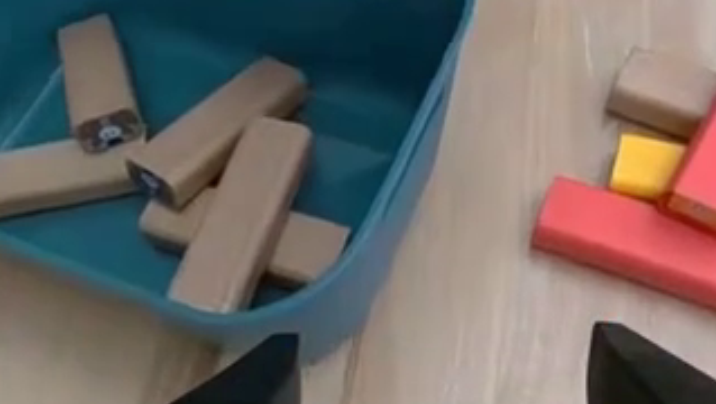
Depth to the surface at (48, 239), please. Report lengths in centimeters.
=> The camera is 27.9 centimeters from the surface at (48, 239).
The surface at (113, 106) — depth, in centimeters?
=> The surface at (113, 106) sits about 27.2 centimeters away.
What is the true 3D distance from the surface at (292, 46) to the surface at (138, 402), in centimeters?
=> ~14.8 centimeters
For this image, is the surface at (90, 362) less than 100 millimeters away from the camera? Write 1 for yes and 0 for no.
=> 0
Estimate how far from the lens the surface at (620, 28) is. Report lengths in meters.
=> I'd say 0.302 meters.
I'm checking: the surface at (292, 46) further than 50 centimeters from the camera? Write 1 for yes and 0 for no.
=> 0
